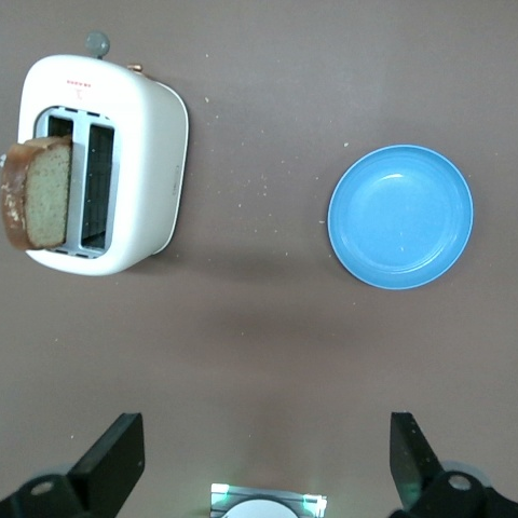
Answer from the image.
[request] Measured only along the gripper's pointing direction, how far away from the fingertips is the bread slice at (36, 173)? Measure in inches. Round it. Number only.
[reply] 9
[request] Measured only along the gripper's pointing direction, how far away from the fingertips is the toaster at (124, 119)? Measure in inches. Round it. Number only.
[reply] 10
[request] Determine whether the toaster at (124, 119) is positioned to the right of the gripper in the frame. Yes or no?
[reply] No
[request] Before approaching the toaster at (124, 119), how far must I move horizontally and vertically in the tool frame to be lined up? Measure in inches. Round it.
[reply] 6 left and 7 up
